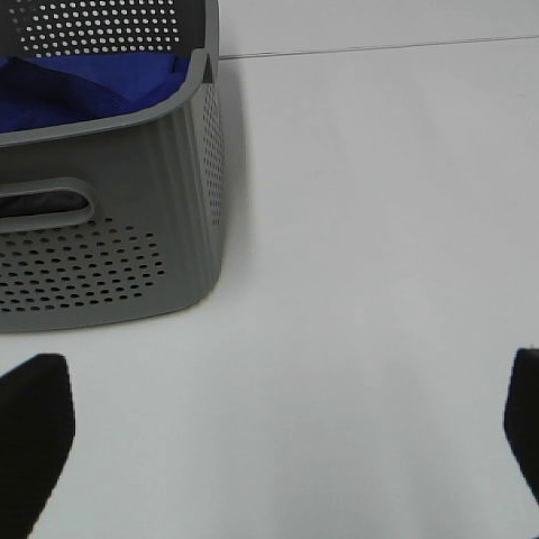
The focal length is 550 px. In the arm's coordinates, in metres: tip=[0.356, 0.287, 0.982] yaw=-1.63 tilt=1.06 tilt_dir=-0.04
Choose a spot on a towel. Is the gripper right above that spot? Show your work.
Towel: pixel (57, 84)
Where the gripper would land: below the picture
Gap right in the picture ≈ -0.189 m
Gap up in the picture ≈ 0.340 m
Picture right, in the arm's axes = (cos(yaw), sin(yaw)) = (cos(-1.63), sin(-1.63)) = (-0.059, -0.998)
Picture up, in the arm's axes = (-sin(yaw), cos(yaw)) = (0.998, -0.059)
Move = gap right · picture right + gap up · picture up = -0.189 · (-0.059, -0.998) + 0.340 · (0.998, -0.059) = (0.350, 0.169) m
Target = tip + move = (0.356, 0.287) + (0.350, 0.169) = (0.706, 0.456) m
Length of the move = √(0.350² + 0.169²) = 0.389 m
Lined up (within 0.02 m)? 0.389 ≥ 0.02, so no
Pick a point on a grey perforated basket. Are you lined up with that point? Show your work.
Grey perforated basket: pixel (102, 253)
Where the gripper would land: below the picture
Gap right in the picture ≈ -0.123 m
Gap up in the picture ≈ 0.175 m
Picture right, in the arm's axes = (cos(yaw), sin(yaw)) = (cos(-1.63), sin(-1.63)) = (-0.059, -0.998)
Picture up, in the arm's axes = (-sin(yaw), cos(yaw)) = (0.998, -0.059)
Move = gap right · picture right + gap up · picture up = -0.123 · (-0.059, -0.998) + 0.175 · (0.998, -0.059) = (0.182, 0.112) m
Target = tip + move = (0.356, 0.287) + (0.182, 0.112) = (0.538, 0.399) m
Length of the move = √(0.182² + 0.112²) = 0.214 m
Lined up (within 0.02 m)? 0.214 ≥ 0.02, so no
